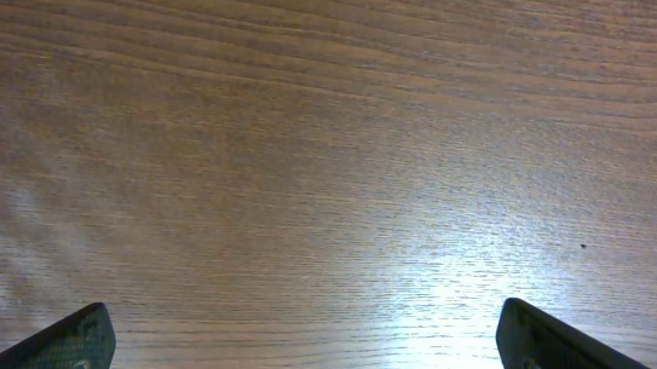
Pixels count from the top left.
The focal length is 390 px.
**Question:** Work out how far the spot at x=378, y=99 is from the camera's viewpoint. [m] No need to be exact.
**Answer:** 0.19m.

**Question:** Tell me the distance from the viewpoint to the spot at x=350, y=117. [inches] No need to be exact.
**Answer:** 8in.

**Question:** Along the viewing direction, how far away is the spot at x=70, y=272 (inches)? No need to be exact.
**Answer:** 8in.

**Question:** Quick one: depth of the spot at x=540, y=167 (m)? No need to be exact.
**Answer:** 0.22m.

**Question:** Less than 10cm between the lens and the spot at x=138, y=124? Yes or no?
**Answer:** No.

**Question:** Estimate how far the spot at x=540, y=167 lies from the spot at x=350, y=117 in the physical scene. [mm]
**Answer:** 110mm.

